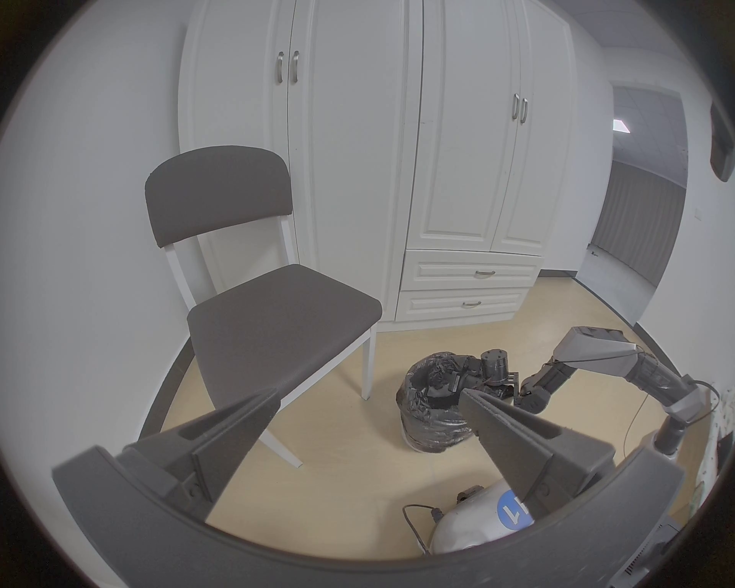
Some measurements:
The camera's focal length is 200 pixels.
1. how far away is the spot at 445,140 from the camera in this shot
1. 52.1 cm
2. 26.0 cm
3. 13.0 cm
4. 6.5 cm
1.
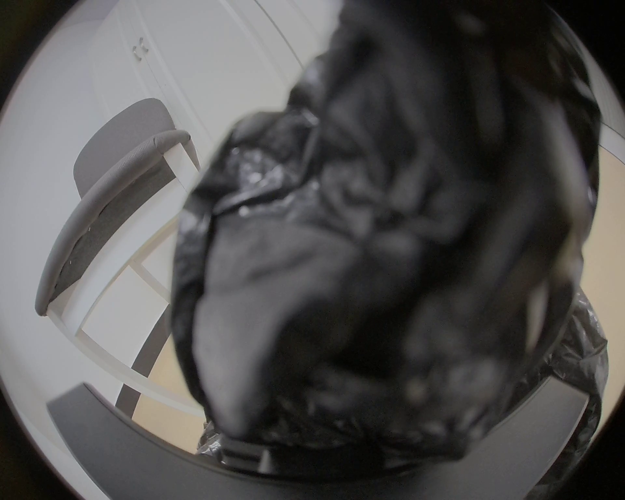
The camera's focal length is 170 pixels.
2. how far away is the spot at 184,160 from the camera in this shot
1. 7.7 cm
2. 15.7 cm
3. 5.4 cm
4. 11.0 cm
2.
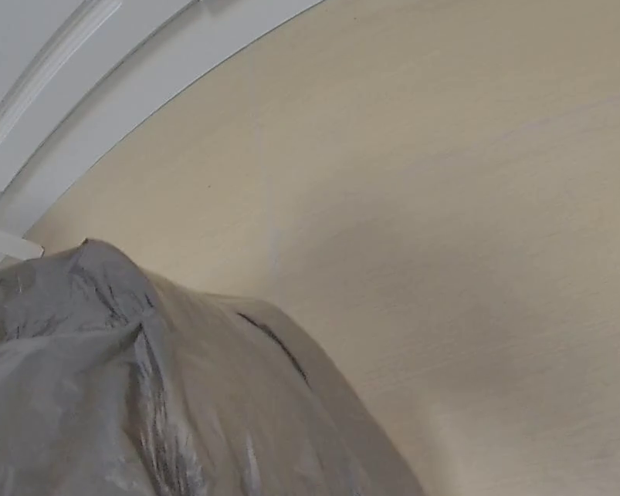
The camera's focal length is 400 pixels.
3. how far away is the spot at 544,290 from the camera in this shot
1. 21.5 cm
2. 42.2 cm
1.
